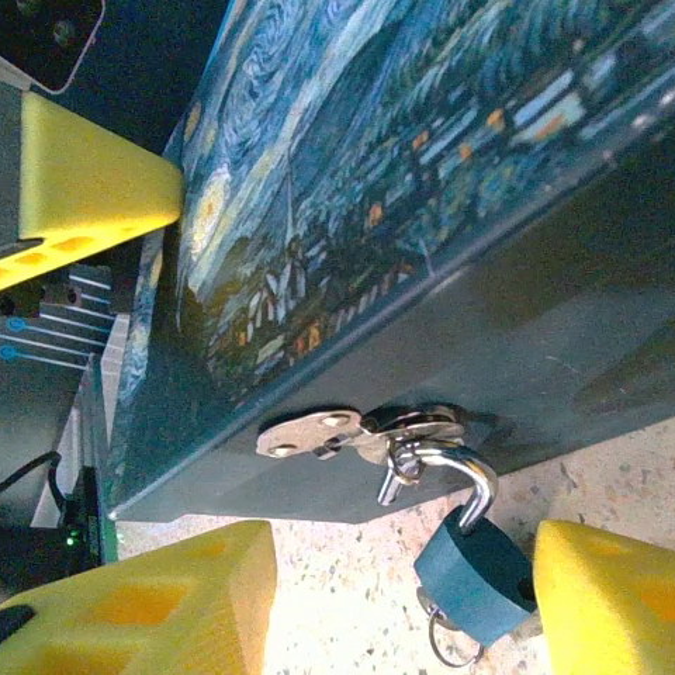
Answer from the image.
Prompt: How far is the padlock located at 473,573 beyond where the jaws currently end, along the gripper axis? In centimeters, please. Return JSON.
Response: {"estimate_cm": 1.0}

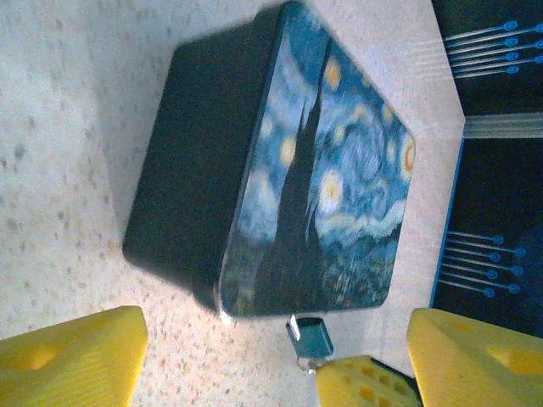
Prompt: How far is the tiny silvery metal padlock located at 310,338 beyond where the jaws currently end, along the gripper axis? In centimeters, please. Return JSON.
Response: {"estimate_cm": 7.7}

